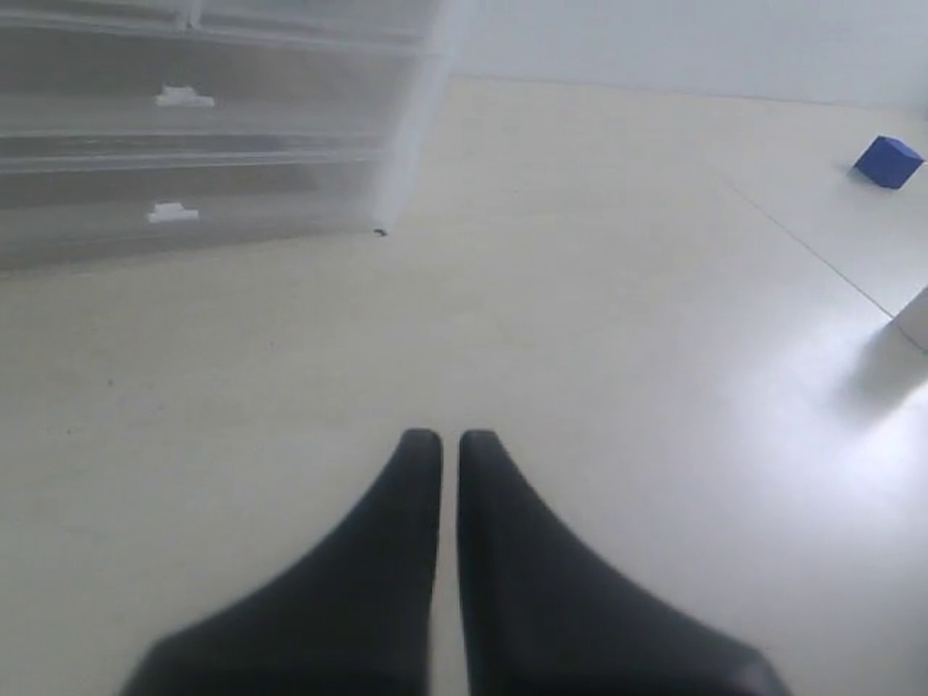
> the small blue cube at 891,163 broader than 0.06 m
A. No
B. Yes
B
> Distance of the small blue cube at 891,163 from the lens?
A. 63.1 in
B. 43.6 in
B
